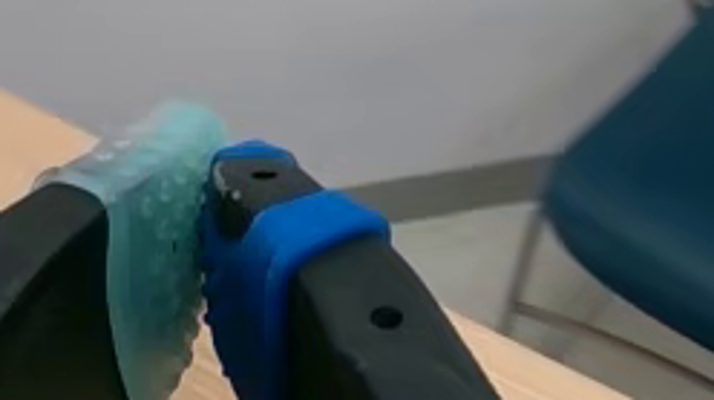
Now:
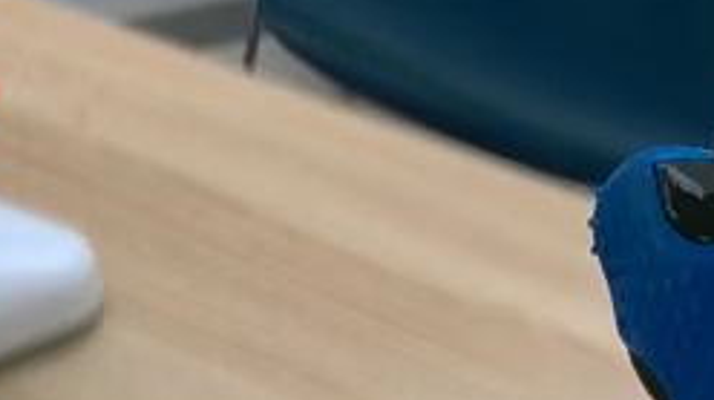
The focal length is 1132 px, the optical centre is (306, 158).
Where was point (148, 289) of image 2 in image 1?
out of view
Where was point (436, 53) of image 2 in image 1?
out of view
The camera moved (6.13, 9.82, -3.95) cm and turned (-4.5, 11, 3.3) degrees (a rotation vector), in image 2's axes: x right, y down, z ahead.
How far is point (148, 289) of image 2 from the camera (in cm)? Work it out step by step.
In image 1: out of view, so can't triangulate
Estimated depth ≈ 50.0 cm
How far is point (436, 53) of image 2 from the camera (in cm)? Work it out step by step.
In image 1: out of view, so can't triangulate
Estimated depth ≈ 97.0 cm
